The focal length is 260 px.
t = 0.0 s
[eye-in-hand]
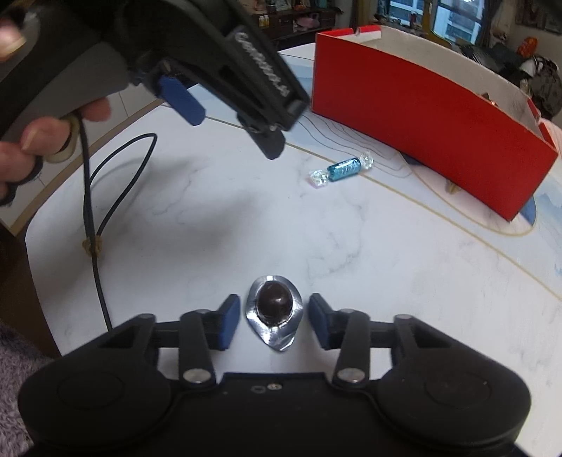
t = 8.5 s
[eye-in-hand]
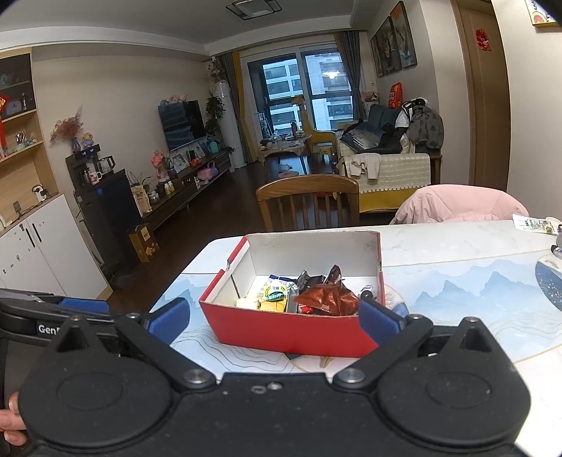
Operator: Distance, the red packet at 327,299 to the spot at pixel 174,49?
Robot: Around 4.264 m
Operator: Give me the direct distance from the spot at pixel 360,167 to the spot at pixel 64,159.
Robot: Around 2.623 m
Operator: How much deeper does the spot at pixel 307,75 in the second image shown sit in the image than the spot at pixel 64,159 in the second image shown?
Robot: Around 2.499 m
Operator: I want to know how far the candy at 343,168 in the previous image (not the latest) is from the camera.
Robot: Around 0.216 m
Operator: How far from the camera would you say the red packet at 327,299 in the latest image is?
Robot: Around 0.372 m
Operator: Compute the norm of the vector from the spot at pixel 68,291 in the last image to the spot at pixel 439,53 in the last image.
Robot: Around 3.413 m
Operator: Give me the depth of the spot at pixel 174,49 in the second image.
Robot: Around 2.969 m
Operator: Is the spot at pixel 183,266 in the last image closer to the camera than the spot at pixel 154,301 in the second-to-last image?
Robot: No
